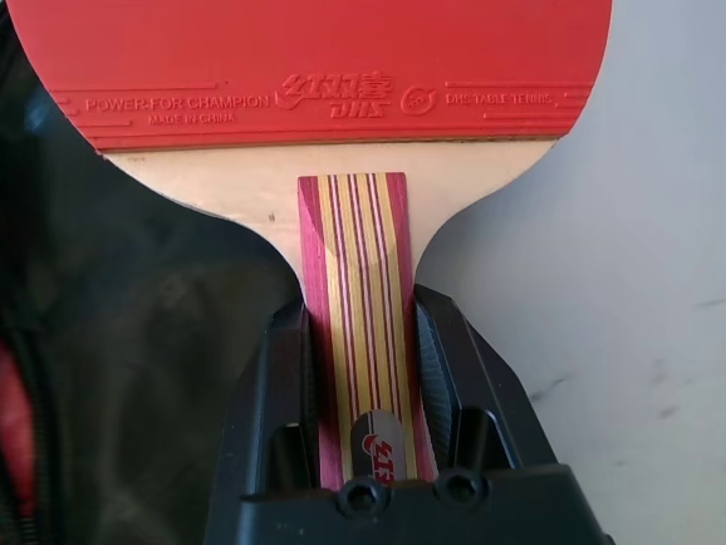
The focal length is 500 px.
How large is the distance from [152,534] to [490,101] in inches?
6.82

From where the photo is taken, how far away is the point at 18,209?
0.19m

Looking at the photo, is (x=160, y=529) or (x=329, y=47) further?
(x=160, y=529)

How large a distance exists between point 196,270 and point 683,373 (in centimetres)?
18.3

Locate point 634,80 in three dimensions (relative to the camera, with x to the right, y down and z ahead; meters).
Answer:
(0.117, -0.083, 0.213)

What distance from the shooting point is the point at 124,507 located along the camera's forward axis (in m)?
0.17

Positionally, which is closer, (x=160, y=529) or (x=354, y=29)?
(x=354, y=29)

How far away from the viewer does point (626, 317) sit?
0.19 meters

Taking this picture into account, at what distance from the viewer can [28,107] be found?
20.0 centimetres

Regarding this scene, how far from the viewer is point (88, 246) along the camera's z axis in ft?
0.61

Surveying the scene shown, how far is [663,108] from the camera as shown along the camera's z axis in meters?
0.21

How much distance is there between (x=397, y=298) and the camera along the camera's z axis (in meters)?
0.11

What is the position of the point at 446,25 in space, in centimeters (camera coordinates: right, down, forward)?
(1.9, -5.5, 11.0)

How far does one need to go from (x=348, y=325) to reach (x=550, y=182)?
0.434ft

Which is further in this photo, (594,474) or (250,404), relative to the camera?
(594,474)

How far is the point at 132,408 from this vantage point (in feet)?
0.57

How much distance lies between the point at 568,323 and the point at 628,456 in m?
0.05

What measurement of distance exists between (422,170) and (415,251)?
19 mm

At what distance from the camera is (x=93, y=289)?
0.600 feet

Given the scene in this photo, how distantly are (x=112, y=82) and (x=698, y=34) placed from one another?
0.796 feet

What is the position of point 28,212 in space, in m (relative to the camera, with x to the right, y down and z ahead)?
(-0.132, -0.023, 0.192)
